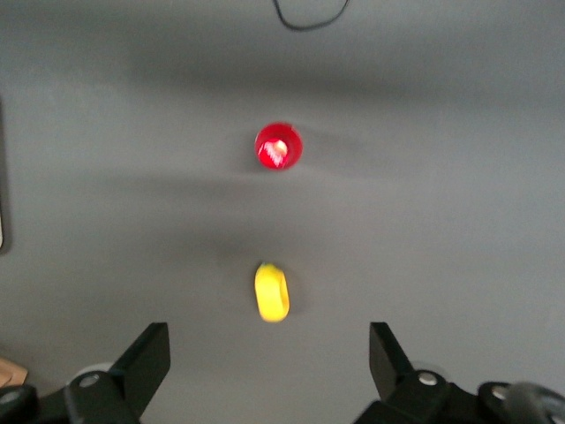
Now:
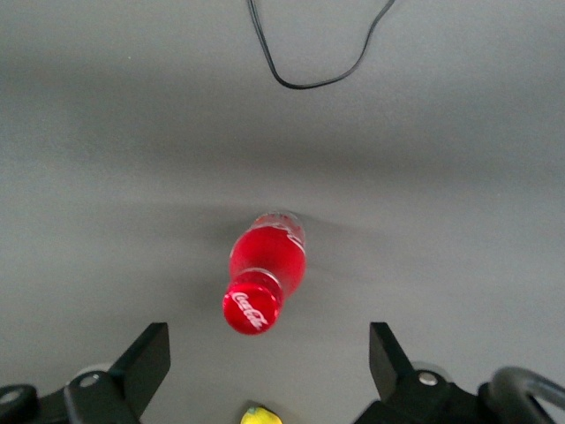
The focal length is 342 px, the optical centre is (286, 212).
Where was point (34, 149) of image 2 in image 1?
[102, 76]
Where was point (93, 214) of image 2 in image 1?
[147, 125]
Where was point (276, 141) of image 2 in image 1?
[282, 70]
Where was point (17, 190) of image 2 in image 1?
[90, 107]
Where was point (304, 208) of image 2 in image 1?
[301, 121]
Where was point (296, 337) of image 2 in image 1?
[295, 216]
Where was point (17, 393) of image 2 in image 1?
on the gripper
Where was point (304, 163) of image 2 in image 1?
[302, 87]
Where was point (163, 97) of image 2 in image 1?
[198, 35]
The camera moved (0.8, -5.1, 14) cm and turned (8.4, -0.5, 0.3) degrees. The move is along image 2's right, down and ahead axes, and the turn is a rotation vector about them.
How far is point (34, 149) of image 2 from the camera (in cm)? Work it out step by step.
Same point in image 1: (102, 76)
Lens distortion: small
With the camera's turn undone = (102, 76) rotated by (-8.4, 0.5, -0.3) degrees = (113, 133)
Disparity in x = 113 − 34 = 79 px
Pixels from centre = 113 − 286 = -173 px
Depth = (focal length × move right − pixels from centre × move ahead) / disparity = (342 × 0.8 − (-173) × 14) / 79 = (273.6 − (-2422)) / 79 = 2695.6 / 79 = 34.1 cm
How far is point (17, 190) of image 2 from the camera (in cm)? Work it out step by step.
Same point in image 1: (90, 107)
Lens distortion: small
With the camera's turn undone = (90, 107) rotated by (-8.4, 0.5, -0.3) degrees = (100, 161)
Disparity in x = 100 − 17 = 83 px
Pixels from centre = 100 − 286 = -186 px
Depth = (focal length × move right − pixels from centre × move ahead) / disparity = (342 × 0.8 − (-186) × 14) / 83 = (273.6 − (-2604)) / 83 = 2877.6 / 83 = 34.7 cm
